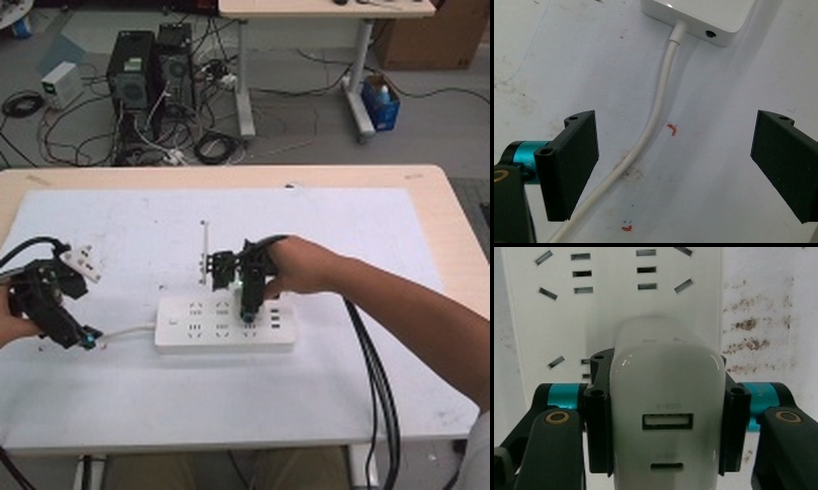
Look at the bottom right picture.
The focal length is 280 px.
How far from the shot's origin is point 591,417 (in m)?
0.08

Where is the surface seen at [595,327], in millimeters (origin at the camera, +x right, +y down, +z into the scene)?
(-25, -17, 110)

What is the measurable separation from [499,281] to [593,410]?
0.10 meters

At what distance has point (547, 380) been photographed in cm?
11.4

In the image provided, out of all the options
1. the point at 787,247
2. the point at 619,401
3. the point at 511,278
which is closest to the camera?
the point at 619,401

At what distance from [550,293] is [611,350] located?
0.107 feet

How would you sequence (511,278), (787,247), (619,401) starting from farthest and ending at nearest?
(787,247), (511,278), (619,401)

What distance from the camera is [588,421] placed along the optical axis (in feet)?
0.25

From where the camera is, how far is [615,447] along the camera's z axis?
8.0 cm

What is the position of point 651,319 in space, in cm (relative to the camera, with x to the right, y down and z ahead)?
(-0.2, -1.9, 10.9)

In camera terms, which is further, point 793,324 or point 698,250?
point 793,324

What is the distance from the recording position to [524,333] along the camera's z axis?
0.355ft

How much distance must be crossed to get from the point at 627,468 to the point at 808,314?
4.76 inches

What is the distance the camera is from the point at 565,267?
10.2 centimetres

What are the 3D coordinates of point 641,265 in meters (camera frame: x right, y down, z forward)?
(-0.006, -0.039, 0.105)

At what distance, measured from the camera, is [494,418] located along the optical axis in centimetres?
14.8

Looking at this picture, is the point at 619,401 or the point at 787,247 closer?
the point at 619,401

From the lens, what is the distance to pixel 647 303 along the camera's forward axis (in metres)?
0.11

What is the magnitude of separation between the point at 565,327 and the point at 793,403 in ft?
0.28

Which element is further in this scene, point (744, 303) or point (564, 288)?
point (744, 303)

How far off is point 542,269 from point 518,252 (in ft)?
0.03

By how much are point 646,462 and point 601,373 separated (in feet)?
0.09

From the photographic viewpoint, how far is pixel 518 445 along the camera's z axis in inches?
2.71
